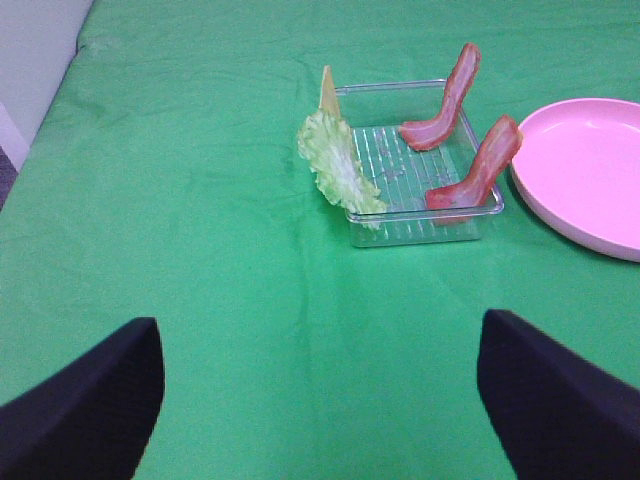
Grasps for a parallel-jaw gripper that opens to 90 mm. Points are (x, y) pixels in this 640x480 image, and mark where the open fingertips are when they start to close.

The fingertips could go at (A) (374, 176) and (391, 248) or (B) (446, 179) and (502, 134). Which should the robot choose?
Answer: A

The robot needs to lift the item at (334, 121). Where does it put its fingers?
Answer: [[360, 247], [395, 181]]

